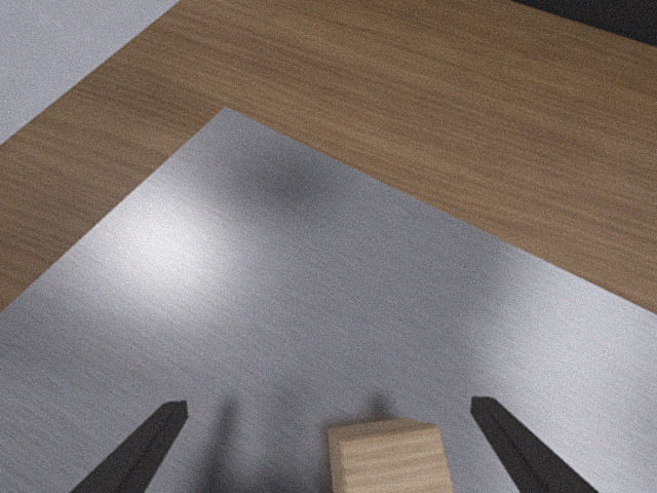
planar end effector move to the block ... right: 1 in, down: 1 in
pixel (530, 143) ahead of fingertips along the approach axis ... 7 in
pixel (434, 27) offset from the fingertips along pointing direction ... 10 in
